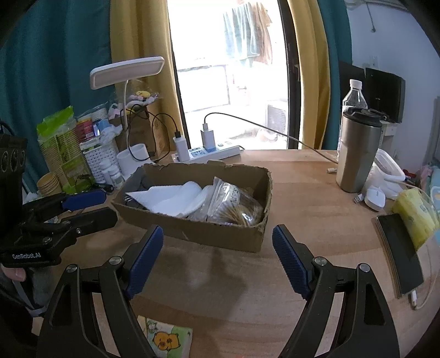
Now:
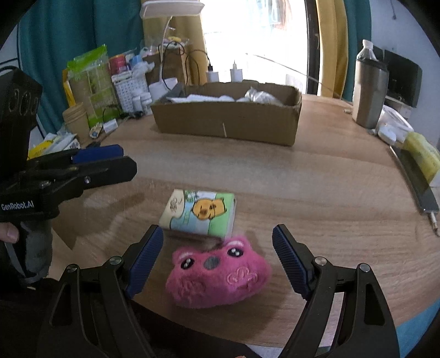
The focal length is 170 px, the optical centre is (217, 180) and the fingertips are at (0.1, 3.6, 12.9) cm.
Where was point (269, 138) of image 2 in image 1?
[233, 247]
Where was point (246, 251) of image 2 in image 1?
out of view
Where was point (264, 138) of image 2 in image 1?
[228, 246]
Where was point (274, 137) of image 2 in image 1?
[238, 247]
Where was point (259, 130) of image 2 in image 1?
[221, 241]
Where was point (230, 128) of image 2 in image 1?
[191, 236]
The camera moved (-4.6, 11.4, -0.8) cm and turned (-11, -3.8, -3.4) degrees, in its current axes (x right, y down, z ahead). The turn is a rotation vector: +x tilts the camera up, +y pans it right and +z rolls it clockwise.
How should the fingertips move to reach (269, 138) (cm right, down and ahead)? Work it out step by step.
Same point in image 1: (233, 247)
Lens distortion: too large to triangulate
Depth: about 24.5 cm
Right of the camera: about 8.0 cm
Down from the camera: about -6.4 cm
Offset = (right, down, depth) - fingertips = (8.0, -6.4, 24.5) - (0.1, 3.6, 12.9) = (7.9, -10.0, 11.6) cm
Between the fingers? no
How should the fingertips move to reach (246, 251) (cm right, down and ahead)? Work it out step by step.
Same point in image 1: out of view, so can't triangulate
Depth: about 11.7 cm
Right of the camera: about 2.2 cm
Down from the camera: about 5.3 cm
Offset = (right, down, depth) - fingertips = (2.2, 5.3, 11.7) - (0.1, 3.6, 12.9) = (2.1, 1.7, -1.2) cm
Between the fingers? maybe
